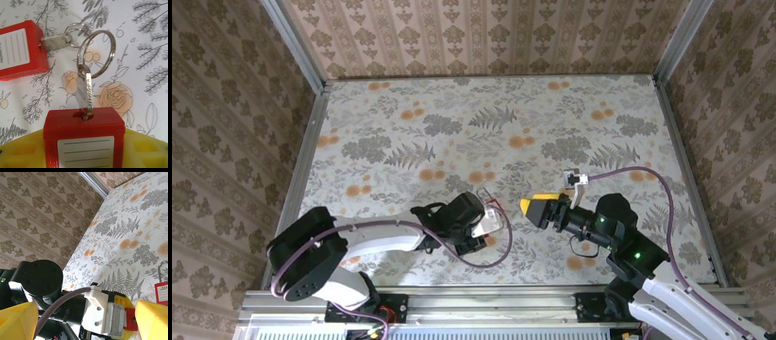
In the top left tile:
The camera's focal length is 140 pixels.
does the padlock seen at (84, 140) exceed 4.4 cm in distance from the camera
Yes.
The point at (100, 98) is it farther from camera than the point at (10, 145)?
Yes.
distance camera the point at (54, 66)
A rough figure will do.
12 cm.
